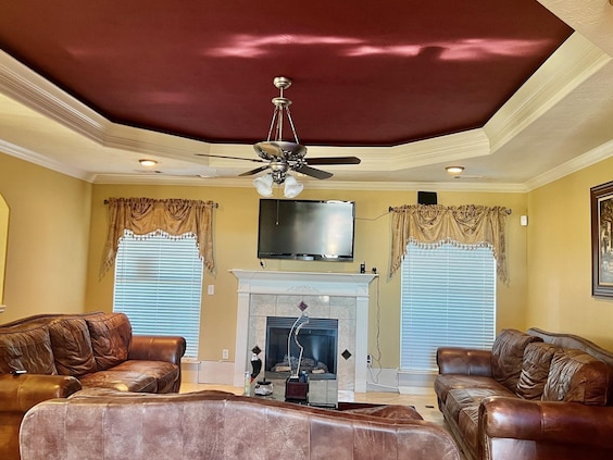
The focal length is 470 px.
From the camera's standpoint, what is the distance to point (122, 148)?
15.0ft

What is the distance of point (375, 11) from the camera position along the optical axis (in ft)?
7.78

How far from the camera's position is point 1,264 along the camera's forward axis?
458 cm

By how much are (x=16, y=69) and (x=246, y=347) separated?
3819 millimetres

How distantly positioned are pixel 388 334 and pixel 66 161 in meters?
4.26

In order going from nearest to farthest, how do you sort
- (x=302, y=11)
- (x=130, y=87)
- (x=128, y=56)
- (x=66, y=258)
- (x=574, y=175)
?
(x=302, y=11)
(x=128, y=56)
(x=130, y=87)
(x=574, y=175)
(x=66, y=258)

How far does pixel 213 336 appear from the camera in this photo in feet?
19.5

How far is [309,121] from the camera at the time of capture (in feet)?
14.0

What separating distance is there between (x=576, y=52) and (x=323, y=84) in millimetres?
1587

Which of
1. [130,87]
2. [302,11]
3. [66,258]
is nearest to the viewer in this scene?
[302,11]

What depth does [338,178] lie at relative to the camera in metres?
5.72

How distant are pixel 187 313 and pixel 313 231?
195 centimetres

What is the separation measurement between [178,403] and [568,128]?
10.8ft

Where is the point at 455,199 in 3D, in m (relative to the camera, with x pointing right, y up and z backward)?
(1.88, 0.38, -5.84)

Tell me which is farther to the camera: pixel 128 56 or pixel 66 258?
pixel 66 258

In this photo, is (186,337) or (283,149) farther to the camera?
(186,337)

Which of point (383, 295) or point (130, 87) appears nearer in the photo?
point (130, 87)

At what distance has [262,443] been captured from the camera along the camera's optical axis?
1.70 m

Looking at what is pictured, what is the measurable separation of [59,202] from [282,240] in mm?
2620

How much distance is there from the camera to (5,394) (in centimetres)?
305

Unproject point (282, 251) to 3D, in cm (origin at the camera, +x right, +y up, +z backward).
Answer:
(-30, -27, -582)

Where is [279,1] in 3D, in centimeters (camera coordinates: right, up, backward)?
(-13, 113, -231)

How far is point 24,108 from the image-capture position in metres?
3.40
